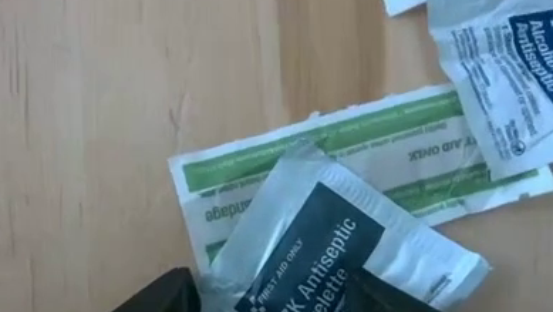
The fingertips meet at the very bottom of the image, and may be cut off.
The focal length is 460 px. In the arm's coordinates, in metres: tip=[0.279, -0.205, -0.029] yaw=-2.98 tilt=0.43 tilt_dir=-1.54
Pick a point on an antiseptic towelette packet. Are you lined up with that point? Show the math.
Antiseptic towelette packet: pixel (316, 282)
Spot straight below the gripper: (268, 296)
Gap right in the image ≈ 0.012 m
Gap up in the image ≈ 0.003 m
Image right, in the arm's axes = (cos(yaw), sin(yaw)) = (cos(-2.98), sin(-2.98)) = (-0.987, -0.161)
Image up, in the arm's axes = (-sin(yaw), cos(yaw)) = (0.161, -0.987)
Move = gap right · image right + gap up · image up = 0.012 · (-0.987, -0.161) + 0.003 · (0.161, -0.987) = (-0.011, -0.005) m
Goal = tip + move = (0.279, -0.205) + (-0.011, -0.005) = (0.268, -0.210) m
Distance to move = √((-0.011)² + (-0.005)²) = 0.012 m
Lined up (within 0.02 m)? 0.012 < 0.02, so yes
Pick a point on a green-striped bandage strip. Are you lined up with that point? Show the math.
Green-striped bandage strip: pixel (373, 156)
Spot straight below the gripper: (268, 296)
Gap right in the image ≈ 0.027 m
Gap up in the image ≈ 0.034 m
Image right, in the arm's axes = (cos(yaw), sin(yaw)) = (cos(-2.98), sin(-2.98)) = (-0.987, -0.161)
Image up, in the arm's axes = (-sin(yaw), cos(yaw)) = (0.161, -0.987)
Move = gap right · image right + gap up · image up = 0.027 · (-0.987, -0.161) + 0.034 · (0.161, -0.987) = (-0.021, -0.038) m
Goal = tip + move = (0.279, -0.205) + (-0.021, -0.038) = (0.258, -0.243) m
Distance to move = √((-0.021)² + (-0.038)²) = 0.043 m
Lined up (within 0.02 m)? 0.043 ≥ 0.02, so no
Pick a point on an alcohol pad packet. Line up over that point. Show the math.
Alcohol pad packet: pixel (530, 61)
Spot straight below the gripper: (268, 296)
Gap right in the image ≈ 0.069 m
Gap up in the image ≈ 0.059 m
Image right, in the arm's axes = (cos(yaw), sin(yaw)) = (cos(-2.98), sin(-2.98)) = (-0.987, -0.161)
Image up, in the arm's axes = (-sin(yaw), cos(yaw)) = (0.161, -0.987)
Move = gap right · image right + gap up · image up = 0.069 · (-0.987, -0.161) + 0.059 · (0.161, -0.987) = (-0.059, -0.069) m
Goal = tip + move = (0.279, -0.205) + (-0.059, -0.069) = (0.220, -0.274) m
Distance to move = √((-0.059)² + (-0.069)²) = 0.091 m
Lined up already (within 0.02 m)? 0.091 ≥ 0.02, so no
